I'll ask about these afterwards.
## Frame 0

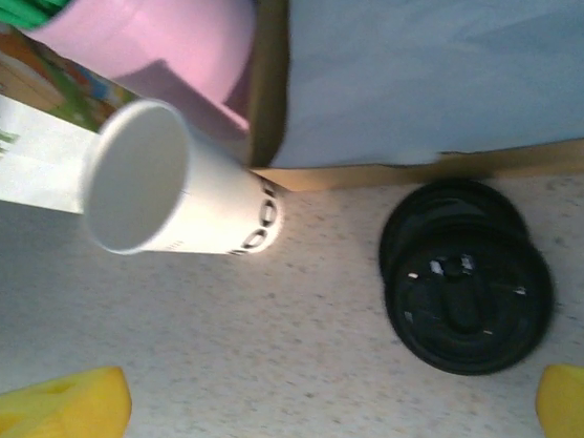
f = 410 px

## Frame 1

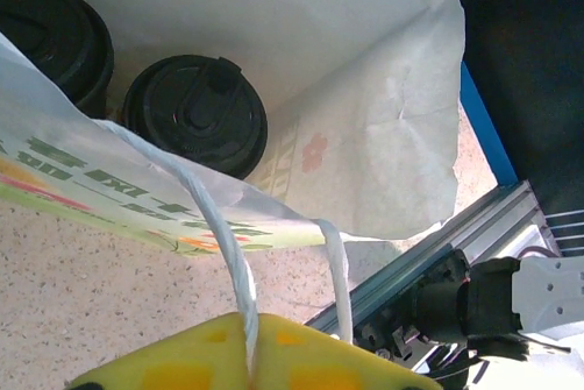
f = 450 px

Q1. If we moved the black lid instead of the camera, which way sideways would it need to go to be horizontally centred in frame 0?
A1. left

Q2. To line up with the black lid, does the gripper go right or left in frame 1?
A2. left

